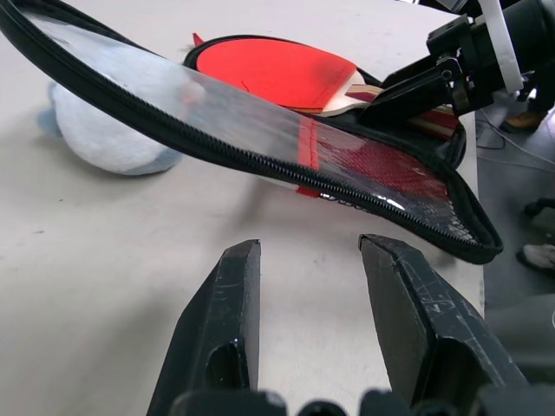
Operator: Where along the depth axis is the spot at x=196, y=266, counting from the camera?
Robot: It's about 164 mm away.
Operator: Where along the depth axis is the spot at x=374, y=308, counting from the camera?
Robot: It's about 89 mm away.
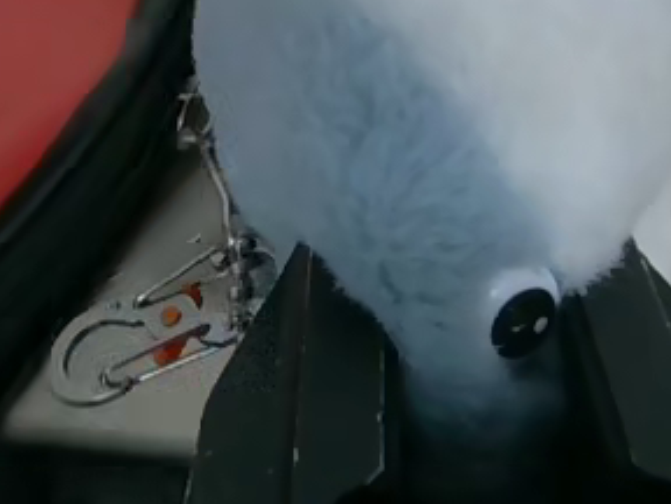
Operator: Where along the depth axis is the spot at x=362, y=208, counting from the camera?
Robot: It's about 66 mm away.
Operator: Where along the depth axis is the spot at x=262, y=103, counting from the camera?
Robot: It's about 73 mm away.
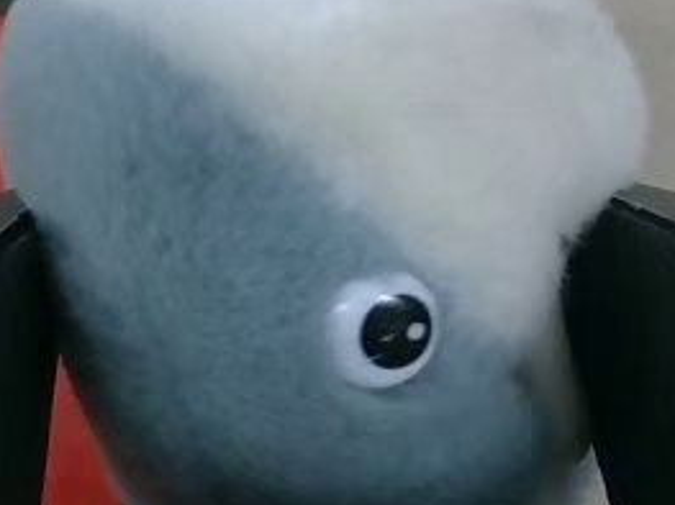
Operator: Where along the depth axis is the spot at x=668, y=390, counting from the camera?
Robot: It's about 84 mm away.
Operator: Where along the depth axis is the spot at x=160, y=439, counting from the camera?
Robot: It's about 85 mm away.
